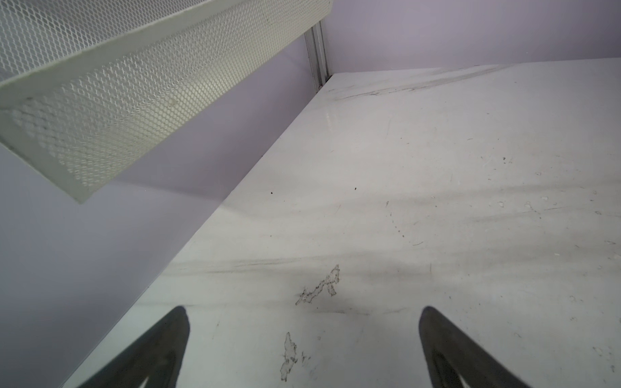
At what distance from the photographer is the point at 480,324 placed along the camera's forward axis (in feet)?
0.517

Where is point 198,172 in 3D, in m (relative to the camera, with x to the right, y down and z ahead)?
(-0.157, -0.028, 0.317)

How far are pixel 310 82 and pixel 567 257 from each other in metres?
0.475

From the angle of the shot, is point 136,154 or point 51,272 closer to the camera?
point 136,154

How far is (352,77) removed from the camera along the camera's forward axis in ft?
1.534

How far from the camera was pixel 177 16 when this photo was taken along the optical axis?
0.116 meters

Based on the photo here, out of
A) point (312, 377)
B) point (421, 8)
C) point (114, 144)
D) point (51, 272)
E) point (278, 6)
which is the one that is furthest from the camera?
point (421, 8)

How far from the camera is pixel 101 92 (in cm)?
10.4

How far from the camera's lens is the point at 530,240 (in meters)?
0.184

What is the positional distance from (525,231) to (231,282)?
0.856ft

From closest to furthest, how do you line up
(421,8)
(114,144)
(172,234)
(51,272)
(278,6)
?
(114,144), (278,6), (51,272), (172,234), (421,8)

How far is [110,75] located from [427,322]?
0.171 meters

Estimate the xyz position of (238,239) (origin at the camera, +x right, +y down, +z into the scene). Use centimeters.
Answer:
(-8.3, 4.9, 26.0)

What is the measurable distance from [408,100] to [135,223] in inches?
16.15

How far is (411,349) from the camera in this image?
0.517 feet

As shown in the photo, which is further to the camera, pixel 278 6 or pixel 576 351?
pixel 278 6

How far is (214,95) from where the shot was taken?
0.583ft

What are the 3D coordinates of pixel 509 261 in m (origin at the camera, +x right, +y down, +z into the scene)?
(0.152, 0.048, 0.178)

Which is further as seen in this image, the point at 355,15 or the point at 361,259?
the point at 355,15

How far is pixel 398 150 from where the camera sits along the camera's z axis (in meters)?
0.290

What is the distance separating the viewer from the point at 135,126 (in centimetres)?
12.9

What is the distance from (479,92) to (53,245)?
529 mm

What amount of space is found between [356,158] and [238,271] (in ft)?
0.626
